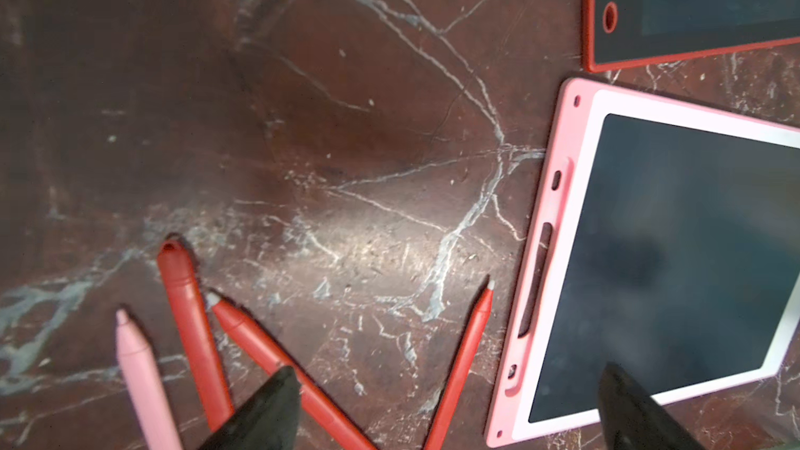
- tcp to the pink tablet @ [571, 120] along the approach axis, how far
[A] 2.3 inches
[B] 3.5 inches
- B
- How far to the left or right of where the gripper is pointing is the pink tablet @ [571, 120]?
[A] 2.1 inches right
[B] 2.1 inches left
- A
- in my own camera frame should I move up or down so I'm pointing straight at the pink tablet @ [571, 120]
[A] down
[B] up
- B
